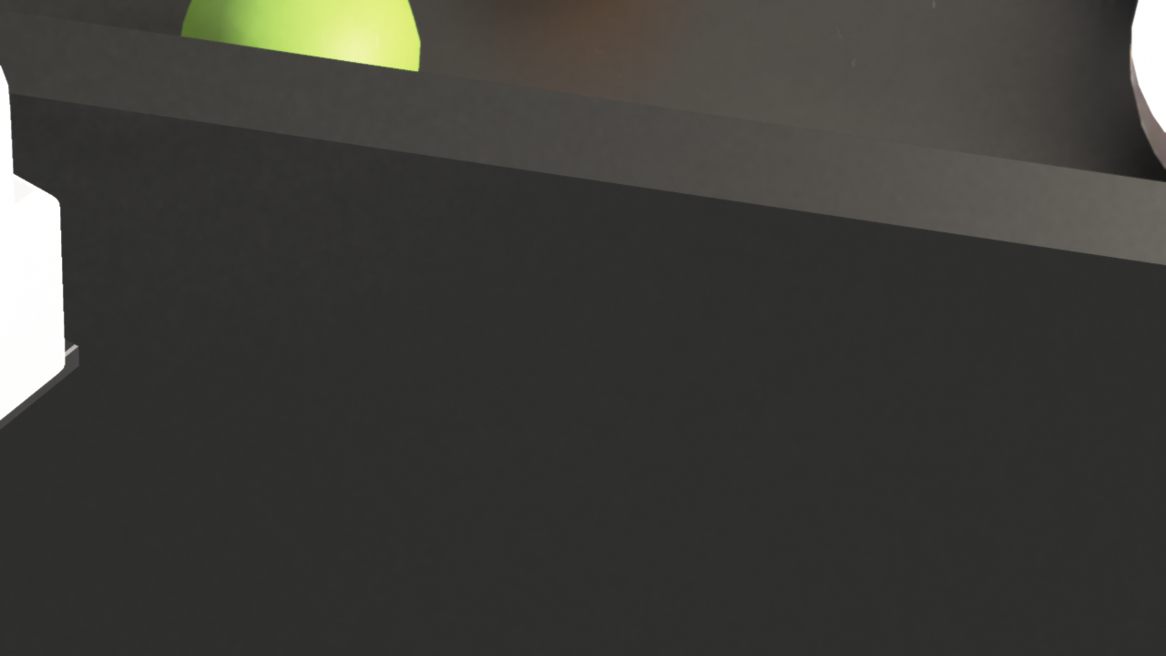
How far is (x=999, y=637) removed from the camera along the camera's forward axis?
65.0 centimetres

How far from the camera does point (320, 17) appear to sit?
31.85 inches

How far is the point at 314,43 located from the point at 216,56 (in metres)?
0.254

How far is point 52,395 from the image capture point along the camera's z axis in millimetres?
621

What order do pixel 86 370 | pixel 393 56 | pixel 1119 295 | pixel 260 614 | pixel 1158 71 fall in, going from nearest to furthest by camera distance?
pixel 1119 295
pixel 86 370
pixel 260 614
pixel 393 56
pixel 1158 71

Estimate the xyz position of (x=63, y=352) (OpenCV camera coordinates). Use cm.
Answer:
(-9.3, 0.4, 52.9)

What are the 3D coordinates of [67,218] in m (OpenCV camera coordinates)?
(-0.099, -0.021, 0.573)

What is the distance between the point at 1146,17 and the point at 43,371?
43.3 centimetres

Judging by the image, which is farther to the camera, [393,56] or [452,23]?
[452,23]

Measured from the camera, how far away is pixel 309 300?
584 mm

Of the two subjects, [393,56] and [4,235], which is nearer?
[4,235]

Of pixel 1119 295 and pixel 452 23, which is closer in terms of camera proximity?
pixel 1119 295

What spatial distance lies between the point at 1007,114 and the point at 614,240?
35.7 cm

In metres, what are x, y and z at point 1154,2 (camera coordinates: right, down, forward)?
(0.167, -0.095, 0.866)

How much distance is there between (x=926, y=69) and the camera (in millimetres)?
898

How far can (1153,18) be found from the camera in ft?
2.857

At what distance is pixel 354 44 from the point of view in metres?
0.811

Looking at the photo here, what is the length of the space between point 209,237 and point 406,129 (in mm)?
50

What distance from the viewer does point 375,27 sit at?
2.677 ft

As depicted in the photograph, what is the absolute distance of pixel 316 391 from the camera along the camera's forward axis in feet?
1.996

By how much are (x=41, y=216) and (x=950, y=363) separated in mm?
180

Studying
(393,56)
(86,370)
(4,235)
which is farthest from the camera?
(393,56)

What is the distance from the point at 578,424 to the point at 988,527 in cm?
8.9
